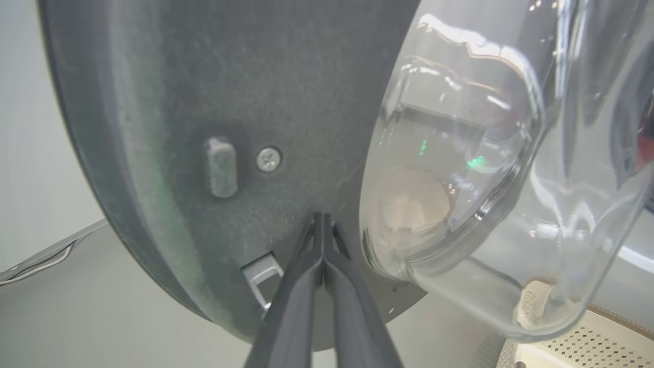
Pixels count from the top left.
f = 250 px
Prompt: Find the real distance, not the image one, between the spot at (x=228, y=348) and the spot at (x=152, y=304). Use cm. Digits only.
Response: 19.6

Prompt: Please give distance of the spot at (x=483, y=340) from the spot at (x=461, y=329). Use cm. Digits only.
Response: 4.1

Prompt: Estimate depth: the spot at (x=461, y=329). Use cm. Digits only.
Response: 48.4

Prompt: Estimate depth: the spot at (x=228, y=348). Use cm. Digits only.
Response: 46.1

Prompt: What's the camera depth reading for the spot at (x=483, y=340)? Use cm. Digits only.
Response: 46.7

Prompt: What is the distance between the camera and the spot at (x=135, y=326)? Use cm. Digits only.
Response: 47.7

Prompt: Any idea how far the spot at (x=496, y=347) is from the spot at (x=486, y=334)? Use cm. Digits only.
Response: 2.9

